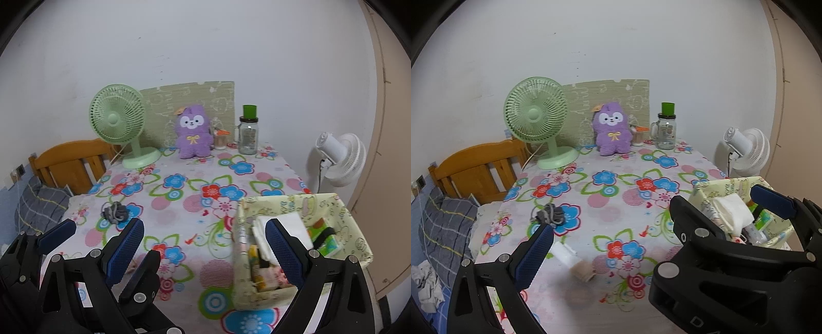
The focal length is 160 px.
For pixel 149,165 versus pixel 210,290, the deeper object is pixel 149,165.
For the green desk fan at pixel 117,115 versus the grey scrunchie at pixel 113,212, the deeper object is the green desk fan.
For the table at pixel 195,180 versus the purple plush toy at pixel 193,134, the deeper object is the purple plush toy.
